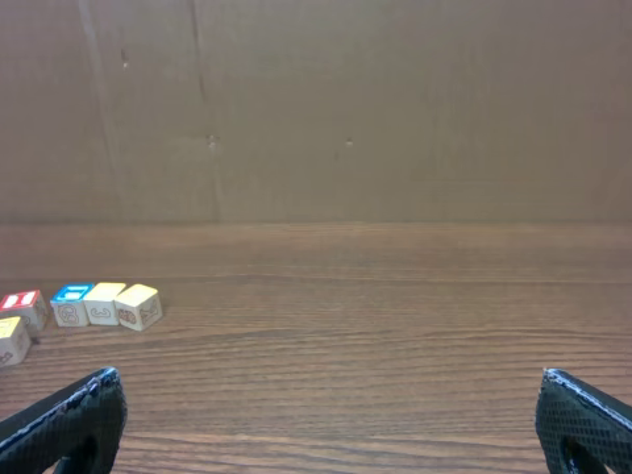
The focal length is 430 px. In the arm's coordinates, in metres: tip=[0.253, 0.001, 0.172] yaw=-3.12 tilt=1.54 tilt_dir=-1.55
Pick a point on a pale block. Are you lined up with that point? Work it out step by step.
Pale block: at (3, 337)
Spot straight below the gripper: below the image
Offset right in the image ≈ -0.277 m
Offset up in the image ≈ 0.208 m
Image right, in the arm's axes = (cos(yaw), sin(yaw)) = (cos(-3.12), sin(-3.12)) = (-1.000, -0.022)
Image up, in the arm's axes = (-sin(yaw), cos(yaw)) = (0.022, -1.000)
Move = offset right * image right + offset up * image up = -0.277 * (-1.000, -0.022) + 0.208 * (0.022, -1.000) = (0.282, -0.202) m
New position = tip + move = (0.253, 0.001) + (0.282, -0.202) = (0.535, -0.201) m
Distance to move = sqrt(0.282^2 + (-0.202)^2) = 0.347 m
Lined up (within 0.02 m)? 0.347 >= 0.02, so no
